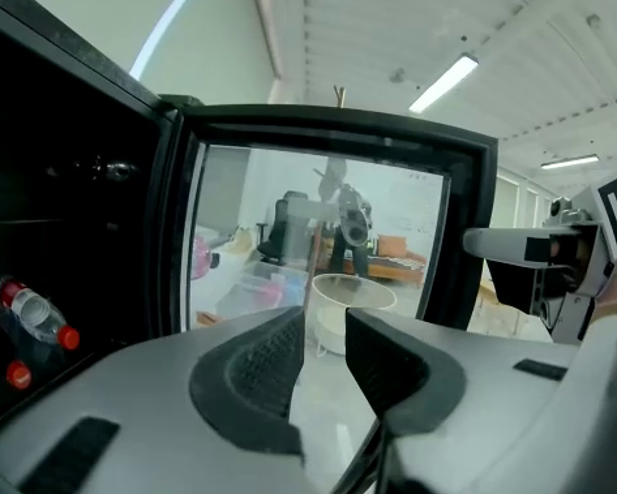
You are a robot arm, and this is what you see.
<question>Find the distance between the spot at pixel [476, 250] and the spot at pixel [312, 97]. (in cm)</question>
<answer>around 380 cm</answer>
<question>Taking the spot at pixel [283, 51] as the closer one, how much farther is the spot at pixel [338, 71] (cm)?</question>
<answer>around 50 cm</answer>
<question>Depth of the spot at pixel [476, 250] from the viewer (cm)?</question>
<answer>around 13 cm</answer>
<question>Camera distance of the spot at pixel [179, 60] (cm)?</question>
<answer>around 62 cm</answer>
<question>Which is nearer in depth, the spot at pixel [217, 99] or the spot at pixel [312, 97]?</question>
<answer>the spot at pixel [217, 99]</answer>
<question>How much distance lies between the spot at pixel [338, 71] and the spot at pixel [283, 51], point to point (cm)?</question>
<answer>around 91 cm</answer>
